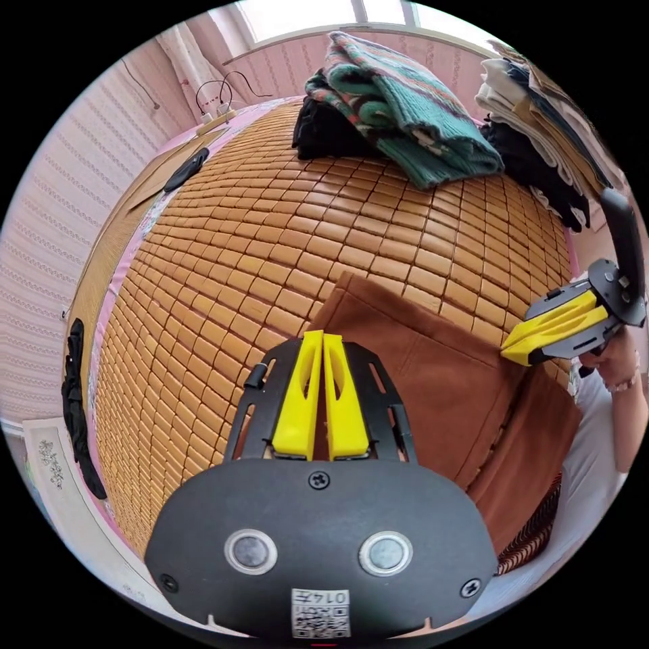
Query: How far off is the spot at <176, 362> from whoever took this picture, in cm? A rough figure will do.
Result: Approx. 21 cm.
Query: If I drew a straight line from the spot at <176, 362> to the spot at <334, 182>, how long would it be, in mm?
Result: Approx. 342 mm.
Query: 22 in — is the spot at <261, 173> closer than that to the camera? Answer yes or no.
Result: Yes.
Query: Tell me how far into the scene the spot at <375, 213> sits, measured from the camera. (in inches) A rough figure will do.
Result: Approx. 8 in.
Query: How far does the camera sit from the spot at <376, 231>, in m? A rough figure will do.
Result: Approx. 0.20 m.
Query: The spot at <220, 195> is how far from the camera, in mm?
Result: Approx. 268 mm.
